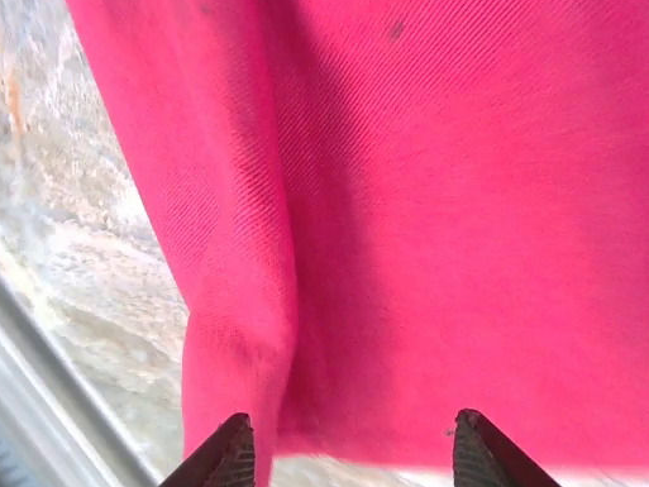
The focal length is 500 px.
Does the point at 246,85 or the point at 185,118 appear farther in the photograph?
the point at 185,118

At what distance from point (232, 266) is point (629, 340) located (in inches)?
4.56

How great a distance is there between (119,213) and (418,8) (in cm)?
16.0

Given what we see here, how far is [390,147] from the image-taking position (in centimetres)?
14.7

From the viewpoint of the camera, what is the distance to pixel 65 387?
30.1cm

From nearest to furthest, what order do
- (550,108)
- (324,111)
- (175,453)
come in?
(550,108), (324,111), (175,453)

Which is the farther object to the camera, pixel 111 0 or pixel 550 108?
pixel 111 0

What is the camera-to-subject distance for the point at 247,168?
141mm

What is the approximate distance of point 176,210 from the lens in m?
0.18

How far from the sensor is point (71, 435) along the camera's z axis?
0.32 m

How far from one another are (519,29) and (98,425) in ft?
0.98

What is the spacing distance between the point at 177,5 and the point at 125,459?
25.8 centimetres

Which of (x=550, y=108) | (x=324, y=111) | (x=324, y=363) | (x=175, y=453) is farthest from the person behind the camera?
(x=175, y=453)

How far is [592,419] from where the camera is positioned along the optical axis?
0.14 metres

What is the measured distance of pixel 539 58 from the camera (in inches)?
4.80

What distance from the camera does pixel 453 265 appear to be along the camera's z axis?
0.15 meters

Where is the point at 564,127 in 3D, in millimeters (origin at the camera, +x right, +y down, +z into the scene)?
(62, -30, 125)

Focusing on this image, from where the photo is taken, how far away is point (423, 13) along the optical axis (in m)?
0.13

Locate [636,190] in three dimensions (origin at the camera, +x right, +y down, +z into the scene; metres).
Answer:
(0.079, -0.013, 0.122)

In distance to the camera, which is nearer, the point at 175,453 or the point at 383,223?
the point at 383,223

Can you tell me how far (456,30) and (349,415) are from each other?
132 mm

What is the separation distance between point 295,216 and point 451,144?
0.06 meters

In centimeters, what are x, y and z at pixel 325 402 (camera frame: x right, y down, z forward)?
(0.1, 5.9, 18.3)
